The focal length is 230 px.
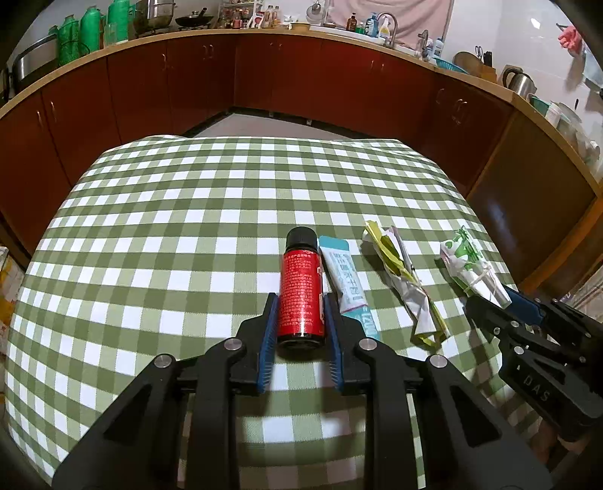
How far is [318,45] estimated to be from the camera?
1.136 meters

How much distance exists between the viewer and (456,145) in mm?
708

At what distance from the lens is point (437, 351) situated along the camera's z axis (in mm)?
119

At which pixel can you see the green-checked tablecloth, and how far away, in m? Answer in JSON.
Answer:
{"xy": [189, 226], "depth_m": 0.157}

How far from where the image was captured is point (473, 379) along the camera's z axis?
10.6 cm

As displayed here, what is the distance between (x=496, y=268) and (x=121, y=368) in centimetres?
30.8

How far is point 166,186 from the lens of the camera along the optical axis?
0.183 metres

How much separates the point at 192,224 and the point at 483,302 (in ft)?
0.716

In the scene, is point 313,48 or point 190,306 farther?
point 313,48

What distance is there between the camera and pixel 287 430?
0.279ft

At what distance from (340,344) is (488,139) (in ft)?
2.500

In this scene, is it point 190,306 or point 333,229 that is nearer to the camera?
point 190,306

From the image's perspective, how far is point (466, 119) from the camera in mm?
630

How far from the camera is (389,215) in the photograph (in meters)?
0.196

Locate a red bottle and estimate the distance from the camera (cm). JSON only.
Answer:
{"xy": [300, 264], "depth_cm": 12.3}

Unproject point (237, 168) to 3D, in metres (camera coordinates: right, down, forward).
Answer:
(-0.062, -0.073, 0.211)

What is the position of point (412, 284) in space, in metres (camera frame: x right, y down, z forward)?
(0.068, 0.025, 0.131)

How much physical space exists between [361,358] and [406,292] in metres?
0.077

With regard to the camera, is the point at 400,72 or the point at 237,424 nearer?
the point at 237,424

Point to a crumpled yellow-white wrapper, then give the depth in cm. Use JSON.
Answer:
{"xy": [403, 283], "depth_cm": 13.7}

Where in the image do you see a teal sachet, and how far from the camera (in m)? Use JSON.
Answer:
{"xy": [349, 283], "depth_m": 0.131}
